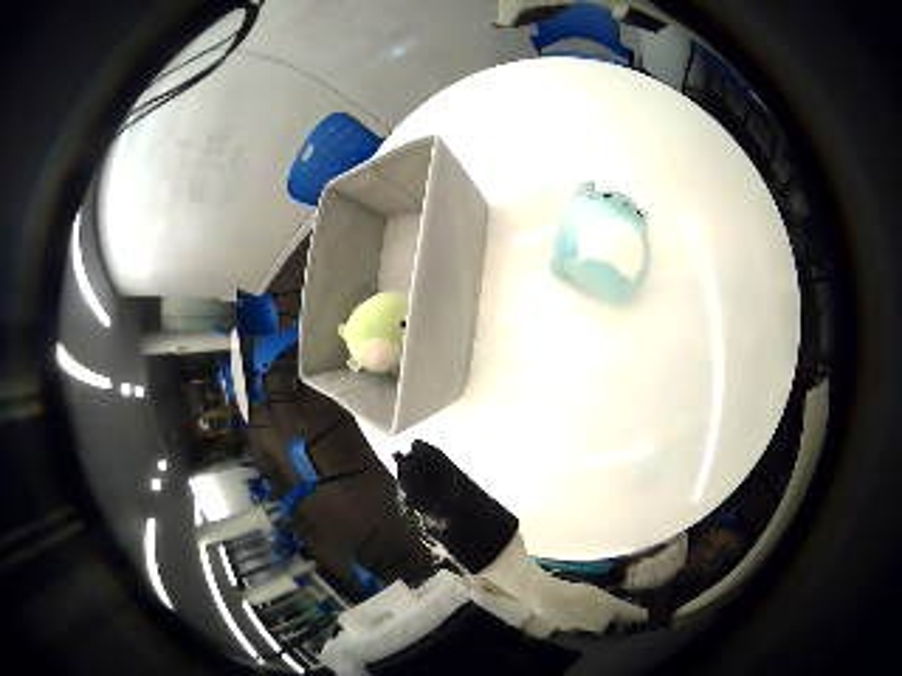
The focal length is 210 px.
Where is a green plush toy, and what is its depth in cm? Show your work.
Location: (373, 328)
Edge pixels: (367, 369), (376, 293)
Apparent size = sqrt((376 - 367)**2 + (369 - 293)**2) = 77 px
Actual size ~ 10.9 cm
Depth = focal length * actual size / apparent size = 210 * 10.9 / 77 = 29.7 cm
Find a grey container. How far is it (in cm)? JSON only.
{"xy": [398, 218], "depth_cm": 39.0}
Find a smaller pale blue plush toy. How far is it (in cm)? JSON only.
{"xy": [598, 254], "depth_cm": 16.5}
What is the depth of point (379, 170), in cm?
24.0
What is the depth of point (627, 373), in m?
0.219
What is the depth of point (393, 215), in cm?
38.7
